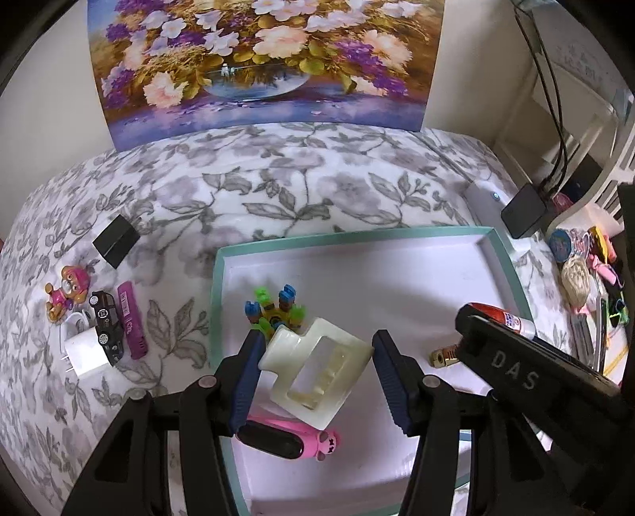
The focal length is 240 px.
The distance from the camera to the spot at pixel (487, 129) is 15 in.
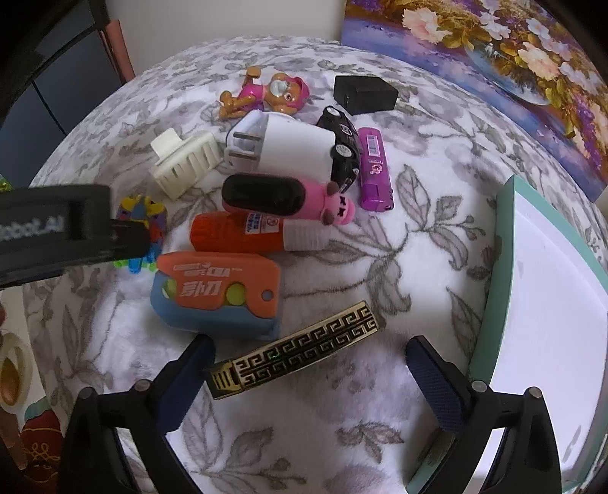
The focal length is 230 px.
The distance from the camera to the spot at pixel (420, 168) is 6 in.
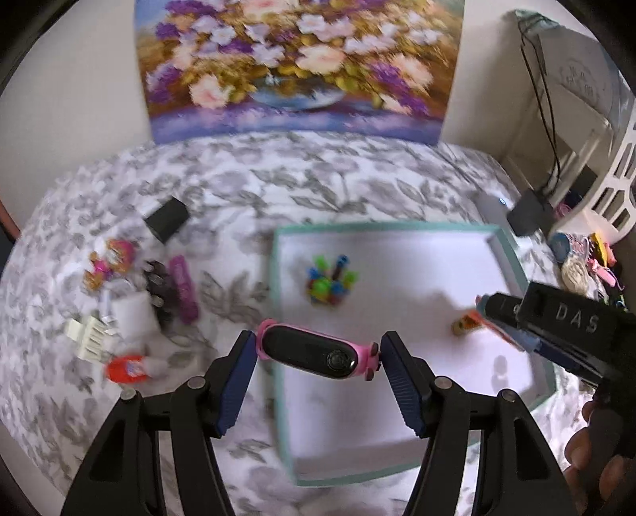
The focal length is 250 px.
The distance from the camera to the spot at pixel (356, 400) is 7 in.
